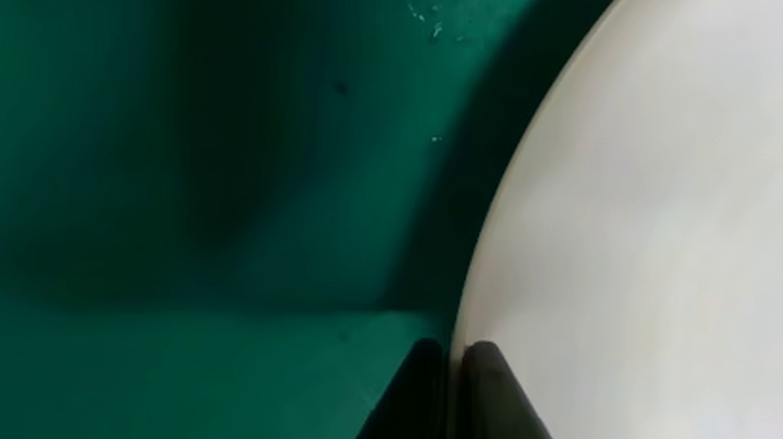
Is the gripper to the left of the white plate at 764,287 in the image? Format: JSON -> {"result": true}
Please estimate how far the white plate at 764,287 lies ahead of the gripper tips along its pointing axis. Use mm. Format: JSON -> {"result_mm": 26}
